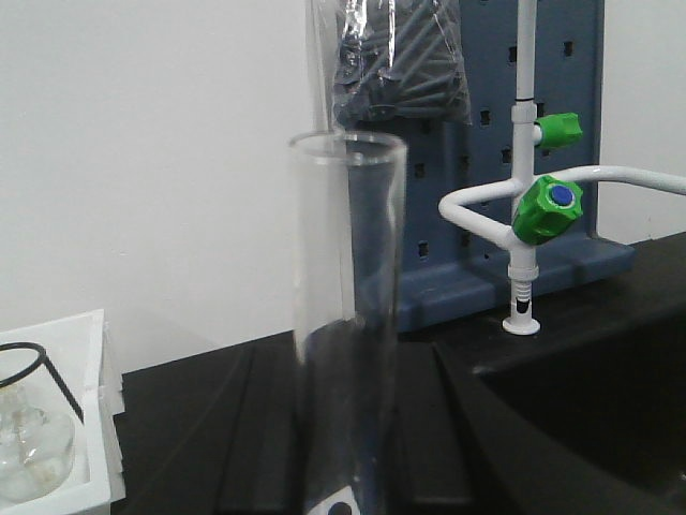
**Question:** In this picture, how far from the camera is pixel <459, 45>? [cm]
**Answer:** approximately 62.6 centimeters

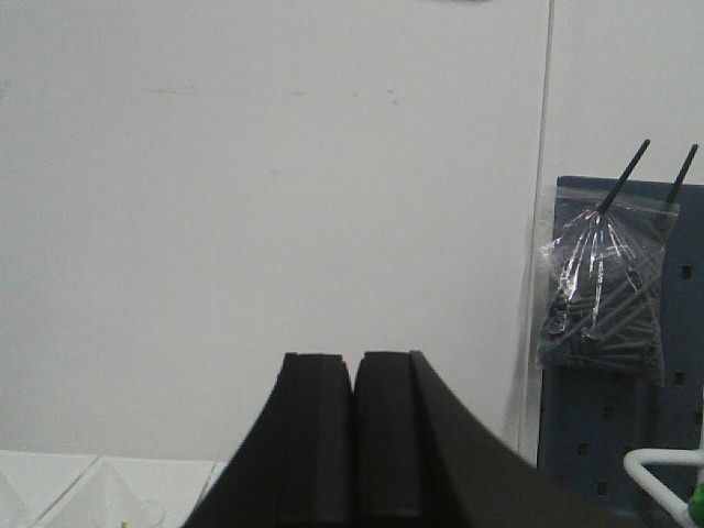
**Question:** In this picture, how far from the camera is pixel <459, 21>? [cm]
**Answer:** approximately 82.7 centimeters

